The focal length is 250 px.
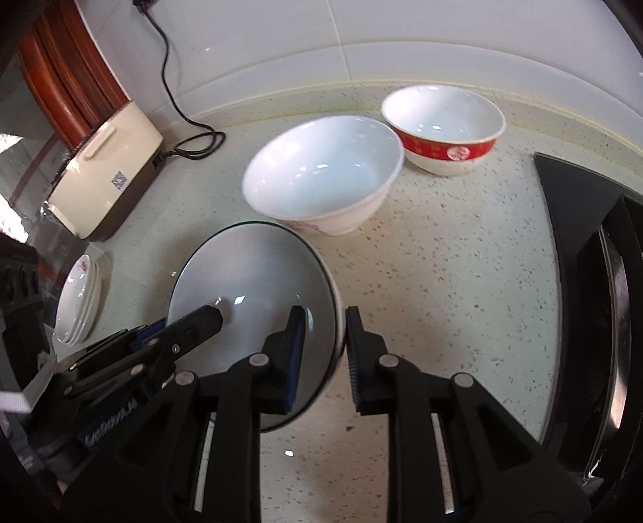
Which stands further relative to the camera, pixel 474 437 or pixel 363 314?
pixel 363 314

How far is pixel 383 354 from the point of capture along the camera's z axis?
81mm

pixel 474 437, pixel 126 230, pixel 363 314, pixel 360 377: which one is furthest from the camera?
pixel 126 230

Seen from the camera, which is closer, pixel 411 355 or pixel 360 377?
pixel 360 377

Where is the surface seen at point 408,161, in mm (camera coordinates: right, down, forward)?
(80, -87, 215)

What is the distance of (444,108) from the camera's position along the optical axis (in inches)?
7.39

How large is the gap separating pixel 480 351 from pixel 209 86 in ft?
1.65

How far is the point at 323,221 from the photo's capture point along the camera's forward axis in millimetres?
132

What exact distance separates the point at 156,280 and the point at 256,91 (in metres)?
0.31

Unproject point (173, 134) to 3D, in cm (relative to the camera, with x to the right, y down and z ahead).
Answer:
(-34.4, -26.8, 43.4)

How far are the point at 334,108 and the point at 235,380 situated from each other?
0.34m

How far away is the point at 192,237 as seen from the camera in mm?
243

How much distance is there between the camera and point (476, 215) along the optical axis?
16.8 centimetres

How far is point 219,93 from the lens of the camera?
334 millimetres

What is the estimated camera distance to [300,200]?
0.650 ft

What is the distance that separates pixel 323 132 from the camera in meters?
0.19

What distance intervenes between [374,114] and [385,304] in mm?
243

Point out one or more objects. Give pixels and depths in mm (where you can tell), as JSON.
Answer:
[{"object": "larger white bowl", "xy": [326, 173], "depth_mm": 208}, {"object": "red-banded bowl", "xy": [446, 129], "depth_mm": 195}, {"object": "cream appliance", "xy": [105, 173]}]
